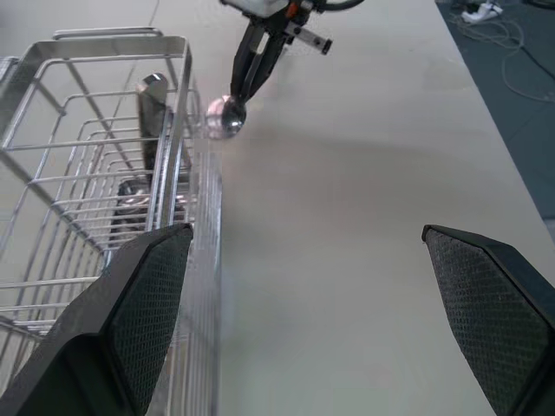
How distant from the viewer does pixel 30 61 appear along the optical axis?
0.175 m

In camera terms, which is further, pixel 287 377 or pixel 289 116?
pixel 289 116

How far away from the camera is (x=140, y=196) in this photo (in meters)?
0.244

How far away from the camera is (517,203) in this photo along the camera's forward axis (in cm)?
28.5

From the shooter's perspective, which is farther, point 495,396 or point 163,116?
point 163,116

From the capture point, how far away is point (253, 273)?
252 millimetres

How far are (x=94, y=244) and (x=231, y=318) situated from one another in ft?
0.343

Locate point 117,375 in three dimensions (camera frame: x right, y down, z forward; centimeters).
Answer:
(-2.8, 2.9, 6.0)

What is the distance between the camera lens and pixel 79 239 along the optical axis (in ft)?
0.760

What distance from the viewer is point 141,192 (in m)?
0.251

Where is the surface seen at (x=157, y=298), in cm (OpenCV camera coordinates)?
(-2.6, 1.9, 7.5)

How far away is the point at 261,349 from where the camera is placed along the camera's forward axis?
0.736 feet

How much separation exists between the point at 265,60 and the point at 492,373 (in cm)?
27.5

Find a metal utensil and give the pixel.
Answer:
(152, 113)

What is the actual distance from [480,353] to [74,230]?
21.4cm

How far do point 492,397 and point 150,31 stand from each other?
0.203 m

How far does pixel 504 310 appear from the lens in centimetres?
6.6

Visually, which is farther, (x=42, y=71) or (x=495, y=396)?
(x=42, y=71)
